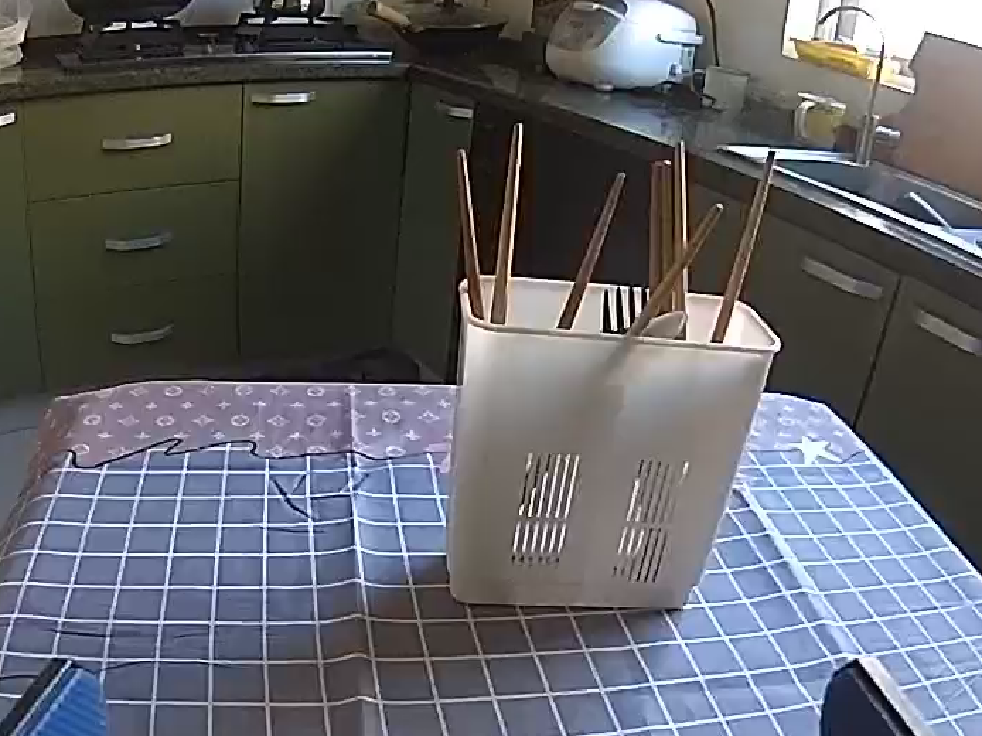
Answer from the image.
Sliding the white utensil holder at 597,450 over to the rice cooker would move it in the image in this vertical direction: up.
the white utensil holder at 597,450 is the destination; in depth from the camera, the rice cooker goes closer
